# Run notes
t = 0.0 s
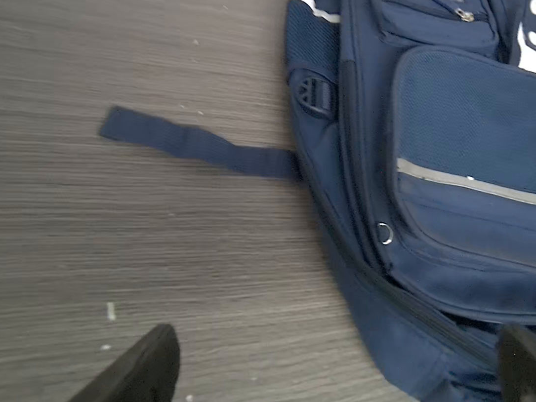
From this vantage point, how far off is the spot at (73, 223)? roughly 242 mm
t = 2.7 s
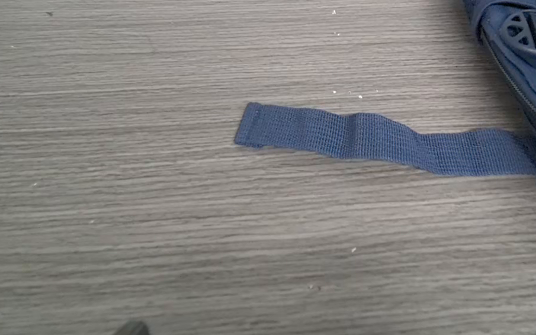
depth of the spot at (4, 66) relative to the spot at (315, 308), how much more roughly 99 mm
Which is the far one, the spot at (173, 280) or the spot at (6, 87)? the spot at (6, 87)
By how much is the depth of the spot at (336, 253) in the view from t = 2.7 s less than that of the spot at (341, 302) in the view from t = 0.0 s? 77 mm
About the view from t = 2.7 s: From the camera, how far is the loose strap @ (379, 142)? roughly 192 mm
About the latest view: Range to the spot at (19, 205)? roughly 201 mm
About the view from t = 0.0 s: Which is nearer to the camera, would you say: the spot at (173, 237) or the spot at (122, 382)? the spot at (122, 382)
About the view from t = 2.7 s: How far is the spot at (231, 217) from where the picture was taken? roughly 185 mm
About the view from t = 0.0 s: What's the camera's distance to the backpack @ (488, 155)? roughly 216 mm
